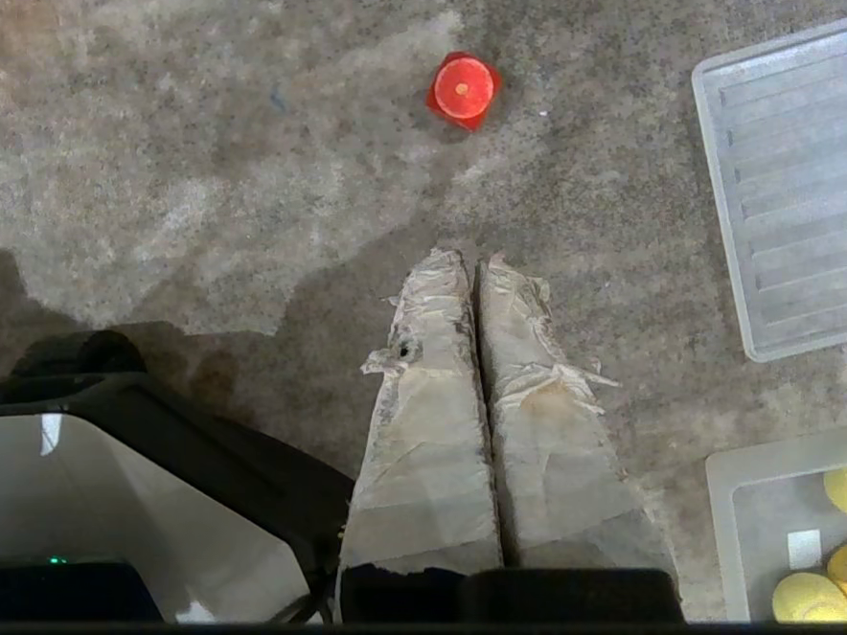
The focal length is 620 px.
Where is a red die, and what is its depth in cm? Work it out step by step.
Location: (463, 90)
Opposite edges: (448, 119), (478, 58)
Size in pixels = √((478 − 448)² + (119 − 58)²) = 68 px
Physical size ≈ 5.2 cm
Depth = focal length × physical size / size in pixels = 620 × 5.2 / 68 = 47.4 cm
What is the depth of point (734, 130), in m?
0.522
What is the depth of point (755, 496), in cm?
58.9
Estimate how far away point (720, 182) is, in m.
0.529
